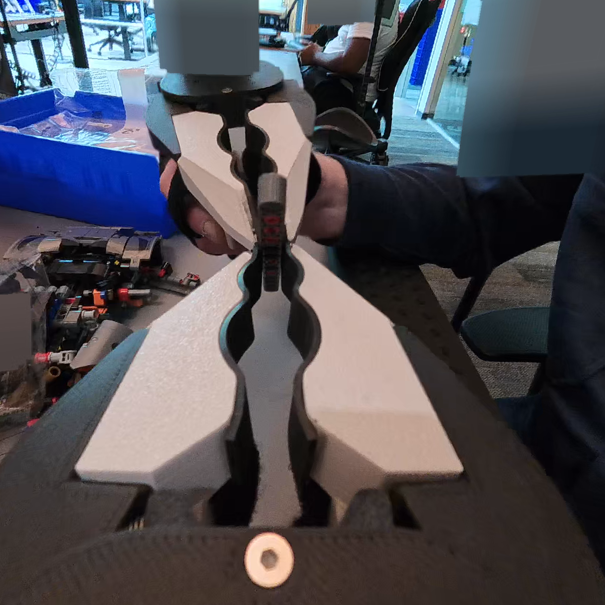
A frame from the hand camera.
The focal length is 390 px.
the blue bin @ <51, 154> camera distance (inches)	15
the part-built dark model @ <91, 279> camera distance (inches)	12
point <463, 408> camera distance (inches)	3
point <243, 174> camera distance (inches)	9
